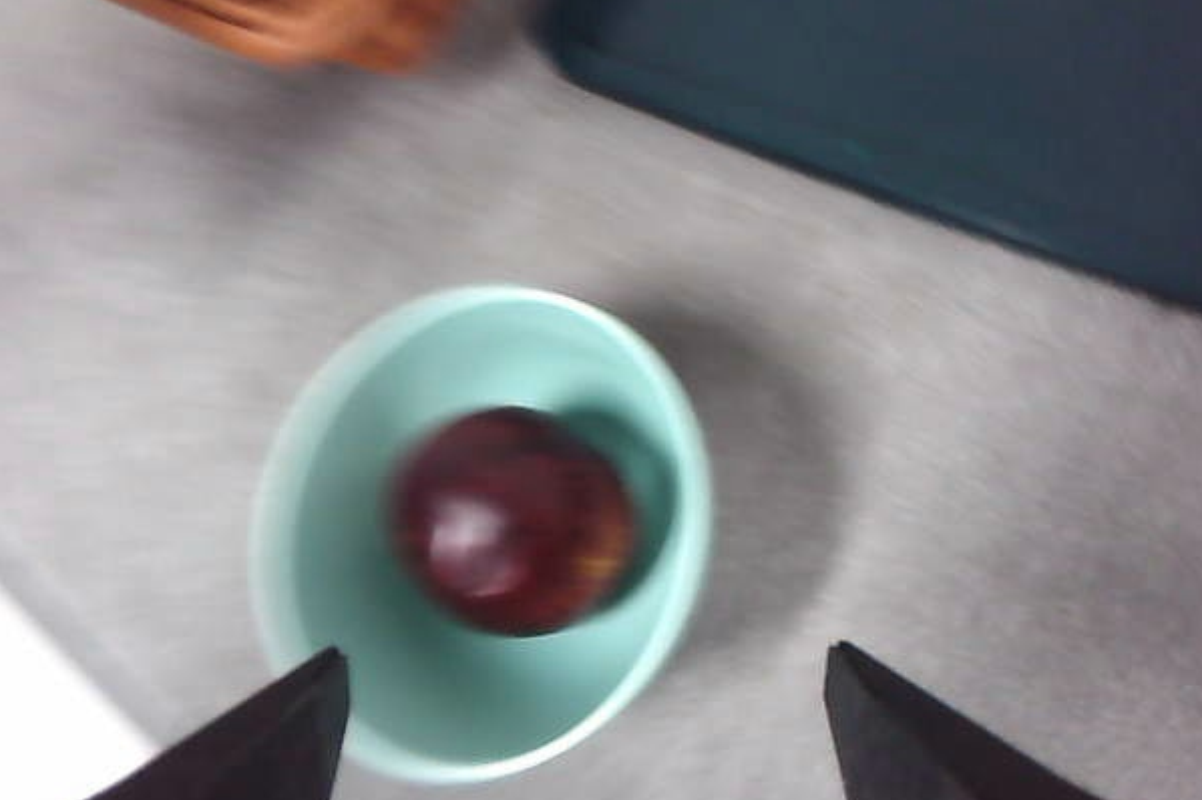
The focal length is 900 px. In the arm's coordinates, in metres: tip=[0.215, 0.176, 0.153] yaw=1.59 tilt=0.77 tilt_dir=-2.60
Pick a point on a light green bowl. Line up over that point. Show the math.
Light green bowl: at (455, 702)
Going straight down, the gripper lands at: (801, 697)
Error right in the image: about -0.083 m
Error up in the image: about -0.002 m
Image right, in the arm's axes = (cos(yaw), sin(yaw)) = (cos(1.59), sin(1.59)) = (-0.019, 1.000)
Image up, in the arm's axes = (-sin(yaw), cos(yaw)) = (-1.000, -0.019)
Move = error right * image right + error up * image up = -0.083 * (-0.019, 1.000) + (-0.002) * (-1.000, -0.019) = (0.004, -0.083) m
Goal = tip + move = (0.215, 0.176) + (0.004, -0.083) = (0.219, 0.093) m
Distance to move = sqrt(0.004^2 + (-0.083)^2) = 0.083 m
Lined up already (within 0.02 m)? 0.083 >= 0.02, so no
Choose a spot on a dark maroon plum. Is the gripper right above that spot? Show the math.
Dark maroon plum: at (513, 521)
Going straight down, the gripper lands at: (801, 697)
Error right in the image: about -0.054 m
Error up in the image: about 0.039 m
Image right, in the arm's axes = (cos(yaw), sin(yaw)) = (cos(1.59), sin(1.59)) = (-0.019, 1.000)
Image up, in the arm's axes = (-sin(yaw), cos(yaw)) = (-1.000, -0.019)
Move = error right * image right + error up * image up = -0.054 * (-0.019, 1.000) + 0.039 * (-1.000, -0.019) = (-0.038, -0.055) m
Goal = tip + move = (0.215, 0.176) + (-0.038, -0.055) = (0.177, 0.121) m
Distance to move = sqrt((-0.038)^2 + (-0.055)^2) = 0.067 m
Lined up (within 0.02 m)? 0.067 >= 0.02, so no
